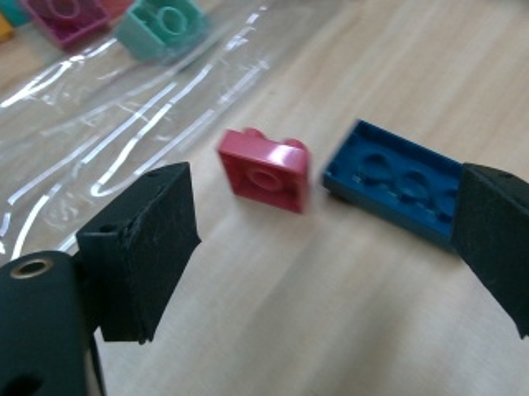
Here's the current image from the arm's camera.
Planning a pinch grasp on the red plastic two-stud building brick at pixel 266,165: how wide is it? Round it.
approx. 3 centimeters

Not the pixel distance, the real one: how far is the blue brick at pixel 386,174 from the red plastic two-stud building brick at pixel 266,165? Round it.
approx. 5 centimeters

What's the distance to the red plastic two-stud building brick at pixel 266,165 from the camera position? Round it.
approx. 12 centimeters

